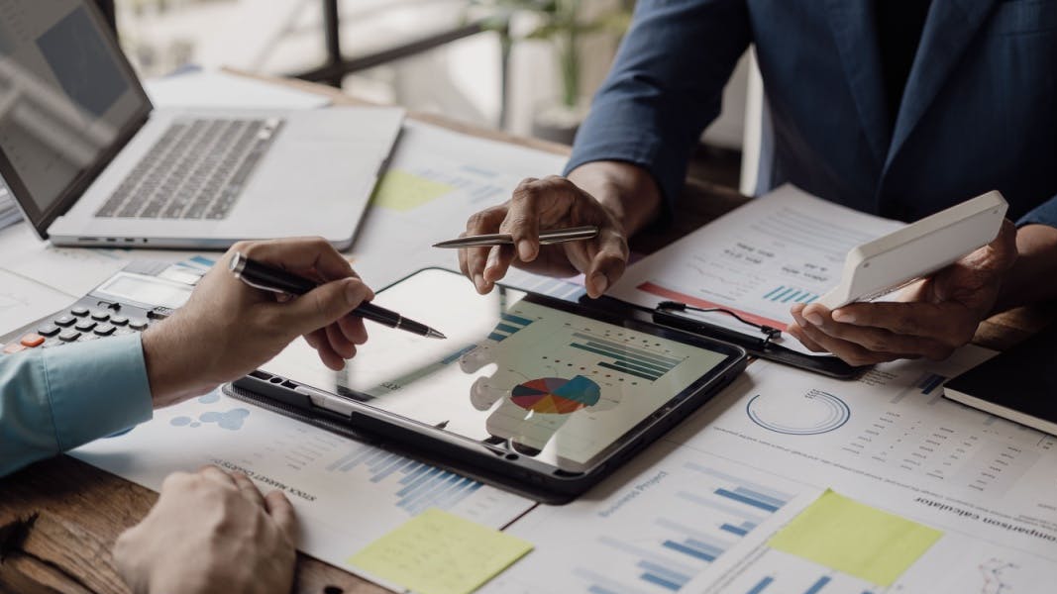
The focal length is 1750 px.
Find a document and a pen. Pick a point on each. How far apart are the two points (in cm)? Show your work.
Document: at (303, 471), depth ≈ 89.6 cm
Pen: at (304, 286), depth ≈ 92.5 cm
Gap across the image ≈ 9.5 cm
Depth gap = 92.5 − 89.6 = 2.9 cm
Total distance = √(gap across the image² + depth gap²) = √(9.5² + 2.9²) = 9.9 cm
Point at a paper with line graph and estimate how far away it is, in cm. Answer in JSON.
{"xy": [756, 256], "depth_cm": 115.5}
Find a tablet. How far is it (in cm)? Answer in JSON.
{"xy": [509, 382], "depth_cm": 94.6}
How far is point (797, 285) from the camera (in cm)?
111.1
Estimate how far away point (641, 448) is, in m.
0.917
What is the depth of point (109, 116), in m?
1.293
